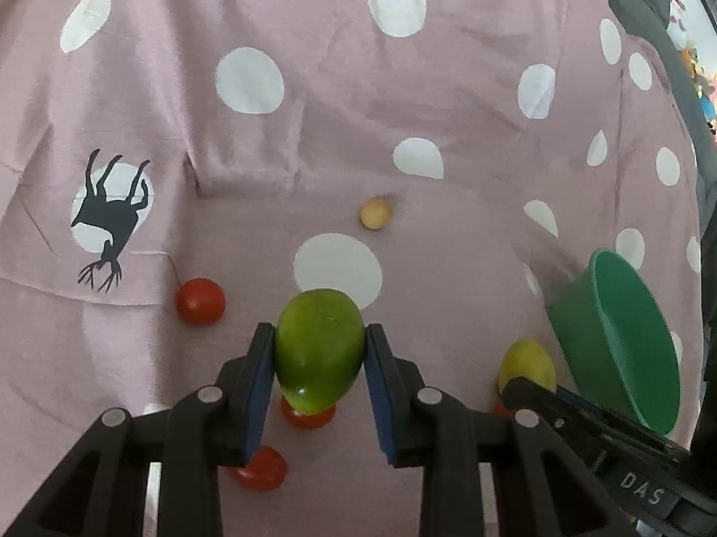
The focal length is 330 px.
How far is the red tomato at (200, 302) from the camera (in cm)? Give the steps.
Actual size ≈ 2.8 cm
Opposite edges: (200, 277), (200, 325)
Size in the image = 325 - 277 = 48 px
Distance = focal length × actual size / size in the image = 330 × 2.8 / 48 = 19.2 cm
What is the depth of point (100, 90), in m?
0.196
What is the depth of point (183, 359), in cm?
16.6
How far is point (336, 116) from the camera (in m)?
0.308
